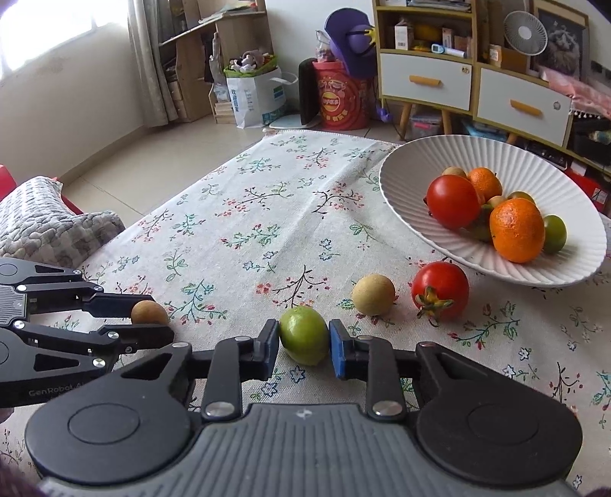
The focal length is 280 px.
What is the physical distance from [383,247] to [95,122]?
2282 mm

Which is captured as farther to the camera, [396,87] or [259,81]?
[259,81]

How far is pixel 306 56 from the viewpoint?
4.188ft

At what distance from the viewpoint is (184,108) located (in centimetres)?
175.7

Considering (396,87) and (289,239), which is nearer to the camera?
(289,239)

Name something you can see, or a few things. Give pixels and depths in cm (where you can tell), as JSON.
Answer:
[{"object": "bowl", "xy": [416, 172], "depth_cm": 23.4}, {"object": "pale yellow fruit", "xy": [373, 294], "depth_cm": 16.2}, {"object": "green fruit", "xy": [556, 233]}, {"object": "smaller orange", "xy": [485, 184], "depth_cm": 19.9}, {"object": "red tomato", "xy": [440, 291], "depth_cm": 14.5}, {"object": "big tomato", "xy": [453, 207], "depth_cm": 17.0}]

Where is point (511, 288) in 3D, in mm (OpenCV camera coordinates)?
(148, 20, 161)

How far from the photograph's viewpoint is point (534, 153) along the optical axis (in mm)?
737

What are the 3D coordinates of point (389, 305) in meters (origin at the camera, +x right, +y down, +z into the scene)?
(0.052, 0.028, 0.166)

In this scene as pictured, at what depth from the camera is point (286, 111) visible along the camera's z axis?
4.890 ft

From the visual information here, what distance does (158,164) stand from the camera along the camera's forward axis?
4.320 feet

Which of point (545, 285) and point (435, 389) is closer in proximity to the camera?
point (435, 389)

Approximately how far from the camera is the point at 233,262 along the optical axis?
22.5cm

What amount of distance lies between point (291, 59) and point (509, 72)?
3.872ft

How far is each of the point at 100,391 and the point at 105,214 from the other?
1.097ft

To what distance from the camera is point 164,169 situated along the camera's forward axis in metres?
1.257

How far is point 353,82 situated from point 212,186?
1077 millimetres

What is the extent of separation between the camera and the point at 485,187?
0.653 feet
